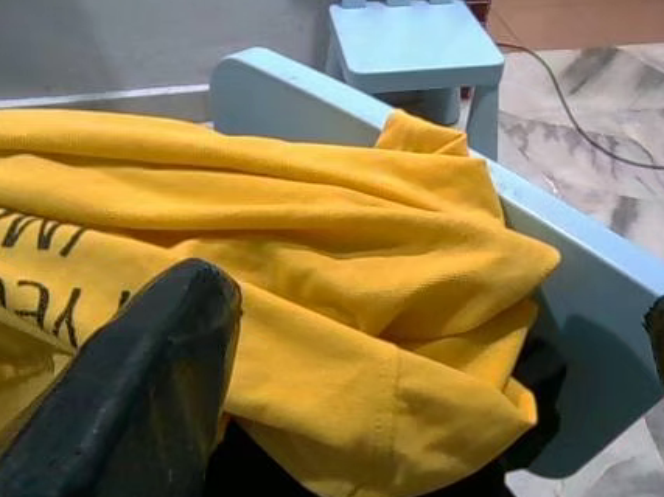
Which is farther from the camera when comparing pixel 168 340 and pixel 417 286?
pixel 417 286

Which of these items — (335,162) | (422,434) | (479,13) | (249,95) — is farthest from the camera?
(479,13)

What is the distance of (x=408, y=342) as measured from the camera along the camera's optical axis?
0.257 metres

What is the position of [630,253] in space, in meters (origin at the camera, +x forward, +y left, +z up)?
(0.323, -0.158, -0.003)

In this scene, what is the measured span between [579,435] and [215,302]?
337 millimetres

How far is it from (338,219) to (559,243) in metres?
0.132

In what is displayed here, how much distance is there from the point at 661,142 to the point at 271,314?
141.7 centimetres

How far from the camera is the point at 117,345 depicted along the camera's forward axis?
7.2 cm

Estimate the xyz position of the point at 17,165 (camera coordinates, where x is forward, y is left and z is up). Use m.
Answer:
(0.273, 0.128, 0.033)

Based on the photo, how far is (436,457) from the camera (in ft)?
0.768

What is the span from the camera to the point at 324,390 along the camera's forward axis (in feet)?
0.752

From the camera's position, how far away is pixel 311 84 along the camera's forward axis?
0.409 m

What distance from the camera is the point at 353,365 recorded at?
23.1cm

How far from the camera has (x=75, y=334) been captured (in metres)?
0.232

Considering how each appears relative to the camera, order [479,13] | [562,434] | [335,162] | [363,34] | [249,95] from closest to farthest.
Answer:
1. [335,162]
2. [562,434]
3. [249,95]
4. [363,34]
5. [479,13]

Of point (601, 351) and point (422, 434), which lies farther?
point (601, 351)

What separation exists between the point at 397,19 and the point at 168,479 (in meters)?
1.219

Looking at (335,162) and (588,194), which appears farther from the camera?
(588,194)

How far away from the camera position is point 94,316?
235 millimetres

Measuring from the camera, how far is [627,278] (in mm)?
312

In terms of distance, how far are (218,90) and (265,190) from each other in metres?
0.216

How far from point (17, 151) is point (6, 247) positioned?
0.054m

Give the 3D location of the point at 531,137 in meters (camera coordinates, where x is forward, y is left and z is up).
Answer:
(1.381, -0.441, 0.245)
